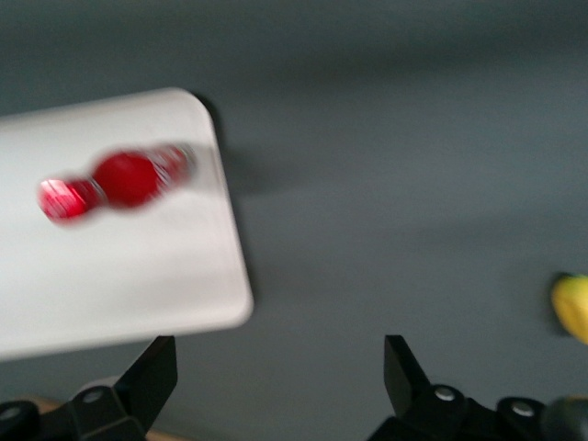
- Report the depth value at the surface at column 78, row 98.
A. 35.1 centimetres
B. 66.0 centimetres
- A
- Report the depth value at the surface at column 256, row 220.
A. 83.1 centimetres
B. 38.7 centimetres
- B
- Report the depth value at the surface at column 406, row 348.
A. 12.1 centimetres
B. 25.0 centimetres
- A
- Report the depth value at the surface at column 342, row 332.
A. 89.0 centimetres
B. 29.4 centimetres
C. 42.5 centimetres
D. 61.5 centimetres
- C
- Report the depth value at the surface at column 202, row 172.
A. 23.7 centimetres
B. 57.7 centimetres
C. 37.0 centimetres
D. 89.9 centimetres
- C
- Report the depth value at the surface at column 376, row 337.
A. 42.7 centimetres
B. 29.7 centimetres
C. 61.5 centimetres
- A
